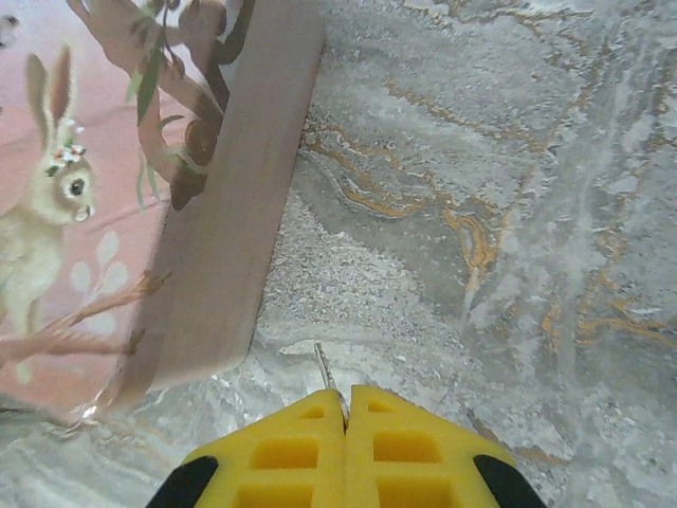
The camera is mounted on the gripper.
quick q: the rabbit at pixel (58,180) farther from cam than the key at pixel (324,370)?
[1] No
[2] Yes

1

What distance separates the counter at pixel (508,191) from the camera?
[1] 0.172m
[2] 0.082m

1

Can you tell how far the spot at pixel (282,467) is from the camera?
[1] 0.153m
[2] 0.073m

2

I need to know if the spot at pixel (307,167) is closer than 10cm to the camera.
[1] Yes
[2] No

2

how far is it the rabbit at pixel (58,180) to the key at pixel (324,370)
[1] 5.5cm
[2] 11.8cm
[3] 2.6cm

2

